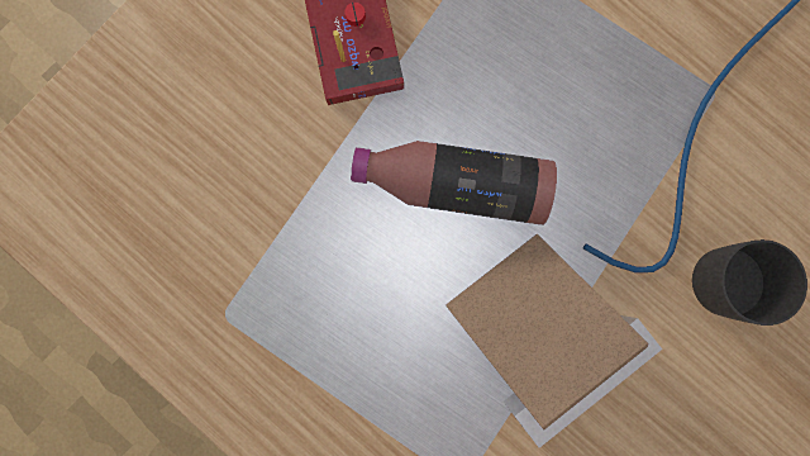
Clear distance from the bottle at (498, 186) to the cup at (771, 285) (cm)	14
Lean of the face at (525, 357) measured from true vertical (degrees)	60
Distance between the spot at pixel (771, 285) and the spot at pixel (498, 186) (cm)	26
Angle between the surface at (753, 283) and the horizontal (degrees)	0
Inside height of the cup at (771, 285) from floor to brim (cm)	5
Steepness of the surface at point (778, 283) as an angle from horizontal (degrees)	86
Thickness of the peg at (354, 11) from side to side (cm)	2
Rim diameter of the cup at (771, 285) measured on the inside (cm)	6
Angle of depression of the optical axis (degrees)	85
